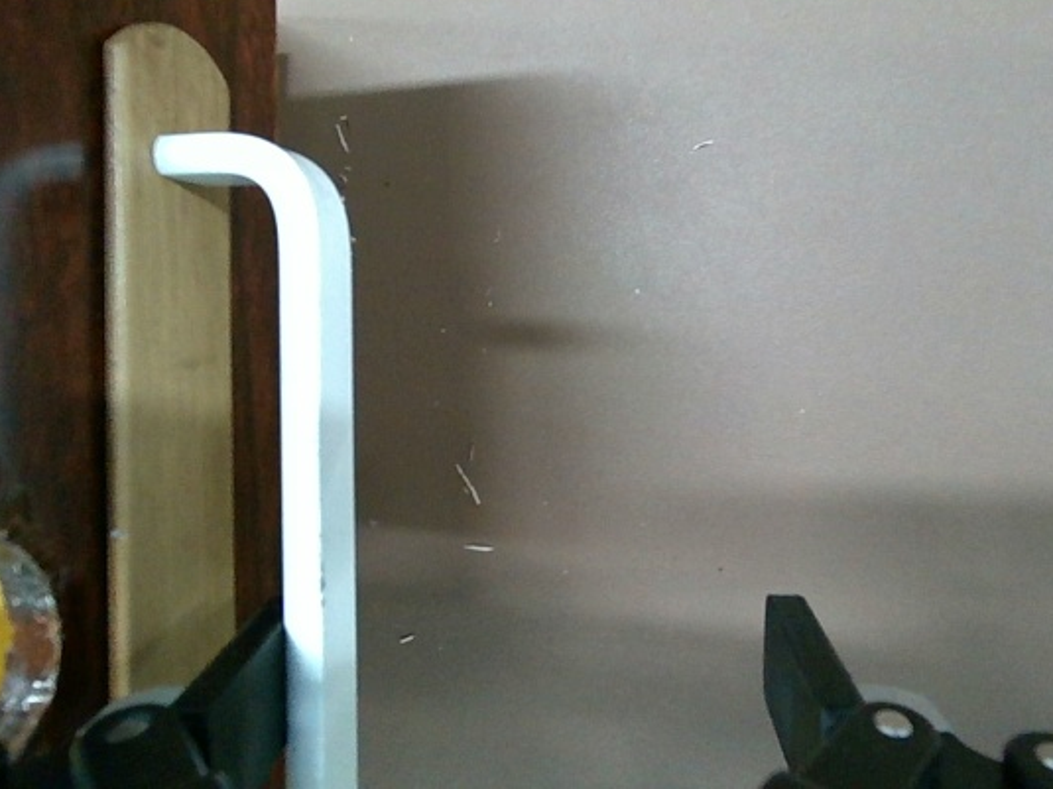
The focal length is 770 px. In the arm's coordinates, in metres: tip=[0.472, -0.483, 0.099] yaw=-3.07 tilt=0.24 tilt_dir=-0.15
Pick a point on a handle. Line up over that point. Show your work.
Handle: at (323, 437)
Going straight down, the gripper lands at: (633, 489)
Offset right in the picture ≈ -0.024 m
Offset up in the picture ≈ 0.046 m
Picture right, in the arm's axes = (cos(yaw), sin(yaw)) = (cos(-3.07), sin(-3.07)) = (-0.997, -0.072)
Picture up, in the arm's axes = (-sin(yaw), cos(yaw)) = (0.072, -0.997)
Move = offset right · picture right + offset up · picture up = -0.024 · (-0.997, -0.072) + 0.046 · (0.072, -0.997) = (0.027, -0.044) m
Target = tip + move = (0.472, -0.483) + (0.027, -0.044) = (0.499, -0.527) m
Distance to move = √(0.027² + (-0.044)²) = 0.052 m
Lined up before the move (within 0.02 m)? 0.052 ≥ 0.02, so no
